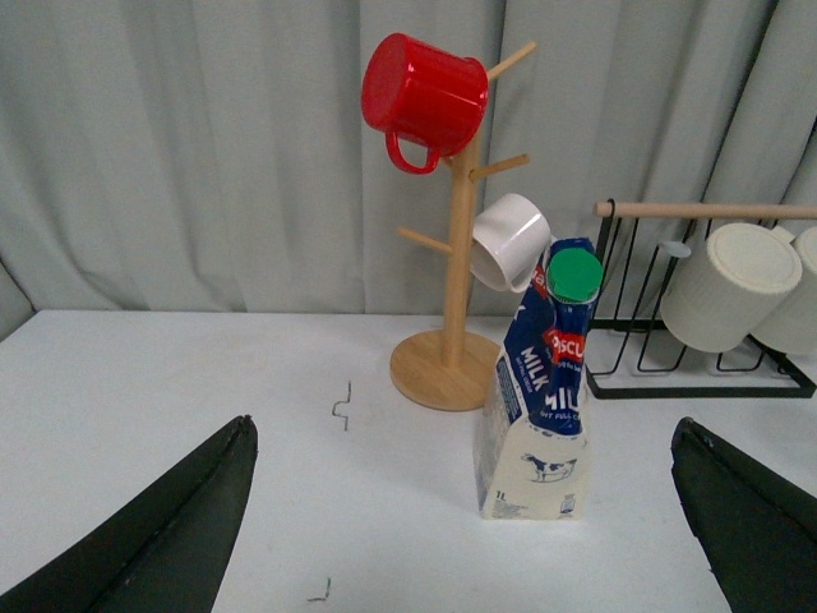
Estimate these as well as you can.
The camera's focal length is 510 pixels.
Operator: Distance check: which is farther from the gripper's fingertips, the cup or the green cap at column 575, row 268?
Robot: the cup
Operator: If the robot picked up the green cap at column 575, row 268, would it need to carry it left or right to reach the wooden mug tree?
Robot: left
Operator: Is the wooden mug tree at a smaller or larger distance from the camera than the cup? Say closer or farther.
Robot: farther
